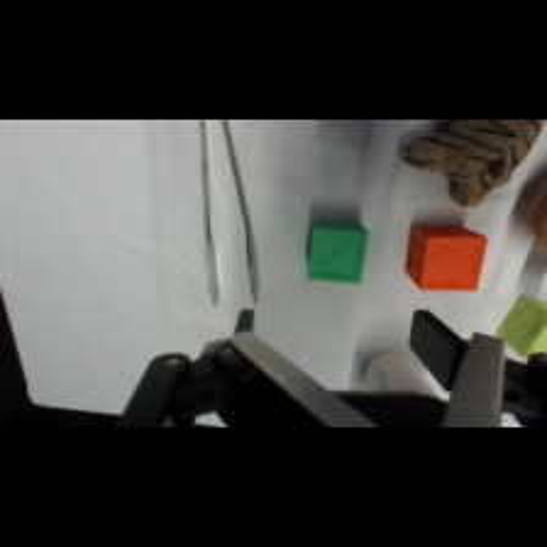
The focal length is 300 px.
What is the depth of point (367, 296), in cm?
36.4
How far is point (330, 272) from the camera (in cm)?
30.5
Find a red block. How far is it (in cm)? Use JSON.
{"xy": [440, 260], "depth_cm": 28.9}
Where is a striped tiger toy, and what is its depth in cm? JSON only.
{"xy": [477, 157], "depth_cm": 23.9}
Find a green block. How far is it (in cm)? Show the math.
Pixel: (338, 252)
Edges: (334, 282), (340, 223)
Size in pixels = √((340 − 334)² + (282 − 223)²) = 59 px
Actual size ≈ 6.0 cm
Distance from the camera = focal length × actual size ÷ size in pixels = 300 × 6.0 ÷ 59 = 30.5 cm
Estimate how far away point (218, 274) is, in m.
0.38
